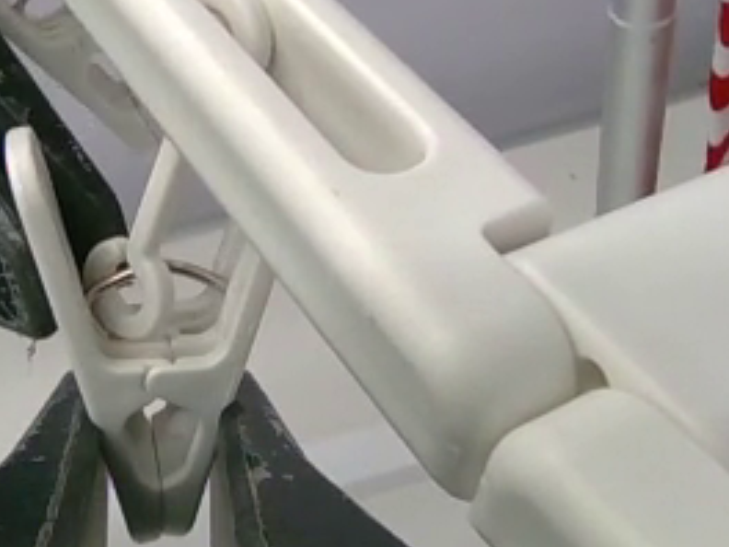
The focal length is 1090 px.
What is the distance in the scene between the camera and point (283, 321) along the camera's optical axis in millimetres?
666

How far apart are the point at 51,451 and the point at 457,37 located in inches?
26.21

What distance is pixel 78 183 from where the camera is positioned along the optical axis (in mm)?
120

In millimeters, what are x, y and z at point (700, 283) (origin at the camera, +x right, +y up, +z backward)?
(27, -1, -95)

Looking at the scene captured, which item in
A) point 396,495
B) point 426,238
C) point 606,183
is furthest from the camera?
point 396,495

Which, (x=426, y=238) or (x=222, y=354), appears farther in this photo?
(x=222, y=354)

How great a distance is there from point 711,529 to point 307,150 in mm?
43

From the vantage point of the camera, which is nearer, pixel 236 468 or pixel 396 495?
pixel 236 468

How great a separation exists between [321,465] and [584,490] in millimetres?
507

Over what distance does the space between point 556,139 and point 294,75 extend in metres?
0.668

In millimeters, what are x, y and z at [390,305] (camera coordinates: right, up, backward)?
(2, -2, -87)

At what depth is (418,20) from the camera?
724 mm

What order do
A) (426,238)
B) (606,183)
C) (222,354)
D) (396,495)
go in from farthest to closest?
(396,495) → (606,183) → (222,354) → (426,238)

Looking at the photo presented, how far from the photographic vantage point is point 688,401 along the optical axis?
8.7 cm

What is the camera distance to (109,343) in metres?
0.115

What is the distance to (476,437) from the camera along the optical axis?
0.085m

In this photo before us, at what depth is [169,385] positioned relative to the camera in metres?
0.115

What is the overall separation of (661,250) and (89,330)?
56mm

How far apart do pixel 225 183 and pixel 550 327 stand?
0.032m

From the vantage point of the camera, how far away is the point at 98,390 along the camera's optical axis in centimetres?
11.3

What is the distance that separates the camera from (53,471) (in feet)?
0.330

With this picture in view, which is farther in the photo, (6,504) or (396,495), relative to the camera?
(396,495)

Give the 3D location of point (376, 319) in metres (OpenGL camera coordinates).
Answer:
(0.001, -0.004, -0.088)
